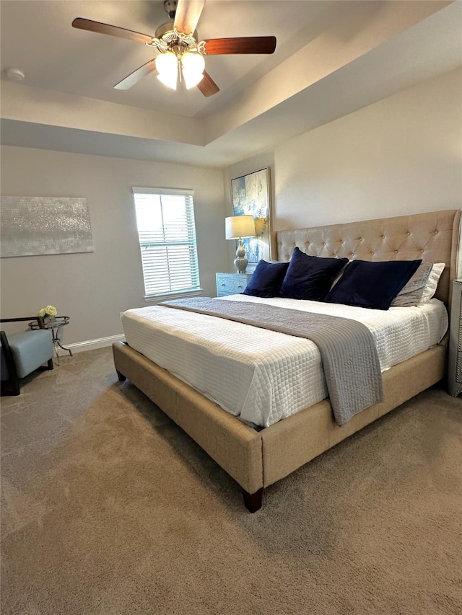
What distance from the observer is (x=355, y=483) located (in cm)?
151

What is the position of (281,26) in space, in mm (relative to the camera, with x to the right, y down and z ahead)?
(364, -2013, 2150)

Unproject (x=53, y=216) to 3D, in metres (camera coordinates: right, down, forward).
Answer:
(-2.09, -1.07, 3.54)

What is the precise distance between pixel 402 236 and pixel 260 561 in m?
2.60

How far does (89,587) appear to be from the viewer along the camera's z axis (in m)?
1.10

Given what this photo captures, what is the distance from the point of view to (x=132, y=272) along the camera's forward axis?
4211 millimetres

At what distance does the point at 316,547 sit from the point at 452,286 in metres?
1.99

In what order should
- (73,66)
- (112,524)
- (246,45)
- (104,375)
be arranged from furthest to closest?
(104,375) → (73,66) → (246,45) → (112,524)

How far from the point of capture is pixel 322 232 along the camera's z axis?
3.31 m

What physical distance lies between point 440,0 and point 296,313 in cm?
194

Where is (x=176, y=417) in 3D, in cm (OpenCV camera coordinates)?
(-34, 68, 185)

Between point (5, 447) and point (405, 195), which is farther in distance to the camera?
point (405, 195)

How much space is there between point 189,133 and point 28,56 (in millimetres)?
1644

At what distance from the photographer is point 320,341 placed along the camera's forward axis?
156 cm

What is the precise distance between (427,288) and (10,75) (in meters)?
3.75

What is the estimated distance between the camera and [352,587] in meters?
1.06

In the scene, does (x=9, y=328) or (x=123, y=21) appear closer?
(x=123, y=21)

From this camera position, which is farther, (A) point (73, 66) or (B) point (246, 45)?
(A) point (73, 66)

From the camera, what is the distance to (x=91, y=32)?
6.79 ft

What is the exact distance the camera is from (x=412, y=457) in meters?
1.67

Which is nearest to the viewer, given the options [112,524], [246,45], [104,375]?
[112,524]

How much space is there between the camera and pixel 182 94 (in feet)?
9.69

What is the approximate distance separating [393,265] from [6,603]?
111 inches
